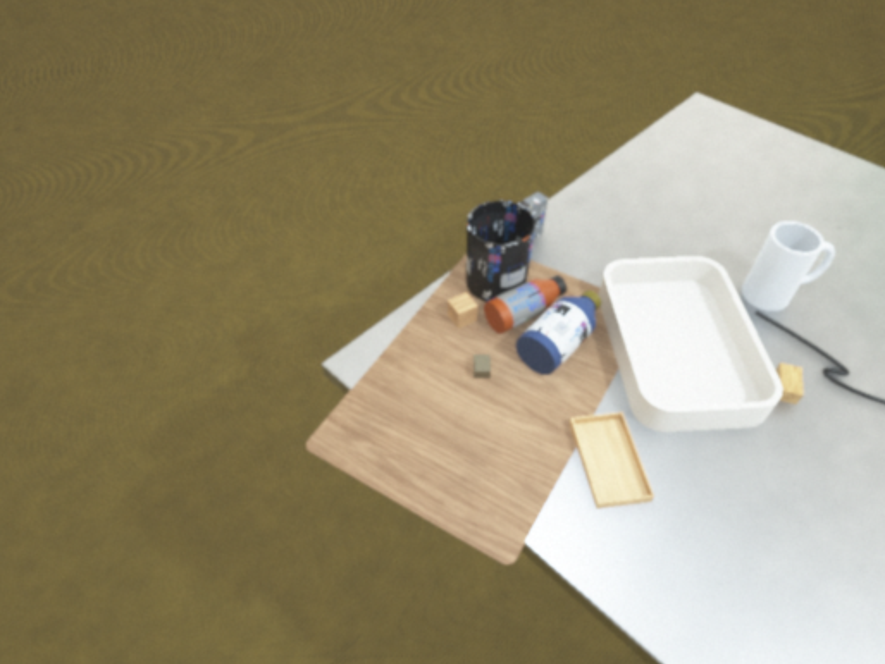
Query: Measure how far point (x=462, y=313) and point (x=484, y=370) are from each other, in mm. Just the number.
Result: 95
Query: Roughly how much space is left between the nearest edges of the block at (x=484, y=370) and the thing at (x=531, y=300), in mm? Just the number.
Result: 43
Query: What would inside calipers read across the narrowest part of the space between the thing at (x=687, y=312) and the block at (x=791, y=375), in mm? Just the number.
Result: 13
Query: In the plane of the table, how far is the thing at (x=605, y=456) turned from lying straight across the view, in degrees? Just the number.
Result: 82
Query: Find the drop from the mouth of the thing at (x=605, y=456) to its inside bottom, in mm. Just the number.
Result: 13
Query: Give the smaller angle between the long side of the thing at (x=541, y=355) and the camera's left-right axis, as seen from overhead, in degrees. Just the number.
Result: 49
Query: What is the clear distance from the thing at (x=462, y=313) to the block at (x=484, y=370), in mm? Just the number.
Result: 62
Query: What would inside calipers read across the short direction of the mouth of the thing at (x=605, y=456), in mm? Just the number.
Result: 62
